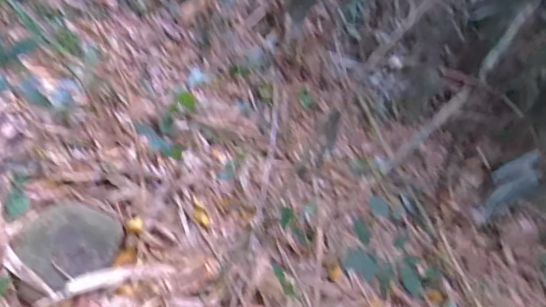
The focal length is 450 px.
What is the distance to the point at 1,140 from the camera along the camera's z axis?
1635 millimetres

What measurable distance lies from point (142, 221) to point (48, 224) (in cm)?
25.4

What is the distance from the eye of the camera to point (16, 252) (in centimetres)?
118.1

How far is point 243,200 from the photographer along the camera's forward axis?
177.3cm

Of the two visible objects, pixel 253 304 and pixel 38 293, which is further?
pixel 253 304

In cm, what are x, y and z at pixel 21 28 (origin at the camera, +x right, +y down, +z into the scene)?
(-134.9, -67.2, 239.9)

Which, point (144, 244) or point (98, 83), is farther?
point (98, 83)

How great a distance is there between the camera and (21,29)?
237.8 cm

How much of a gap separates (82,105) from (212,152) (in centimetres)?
63.0

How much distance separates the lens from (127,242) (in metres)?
1.32

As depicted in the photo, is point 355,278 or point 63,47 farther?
point 63,47

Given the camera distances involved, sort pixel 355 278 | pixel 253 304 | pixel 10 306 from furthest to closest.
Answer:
pixel 355 278 → pixel 253 304 → pixel 10 306

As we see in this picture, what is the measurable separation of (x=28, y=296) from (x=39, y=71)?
1.32m

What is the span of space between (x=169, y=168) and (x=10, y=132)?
61.3 centimetres

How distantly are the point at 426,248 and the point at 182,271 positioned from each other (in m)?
1.29

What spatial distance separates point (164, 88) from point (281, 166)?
3.118ft

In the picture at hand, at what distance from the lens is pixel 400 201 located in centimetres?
234.1

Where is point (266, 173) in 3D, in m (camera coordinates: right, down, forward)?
(-0.039, 0.113, 2.543)

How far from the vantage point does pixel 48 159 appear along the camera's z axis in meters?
1.56

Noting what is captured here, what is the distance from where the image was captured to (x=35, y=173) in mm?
1478

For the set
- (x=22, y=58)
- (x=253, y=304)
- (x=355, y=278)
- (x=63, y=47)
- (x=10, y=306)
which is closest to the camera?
(x=10, y=306)

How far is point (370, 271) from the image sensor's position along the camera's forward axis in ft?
5.96

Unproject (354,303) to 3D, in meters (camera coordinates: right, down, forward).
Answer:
(0.304, 0.562, 1.676)
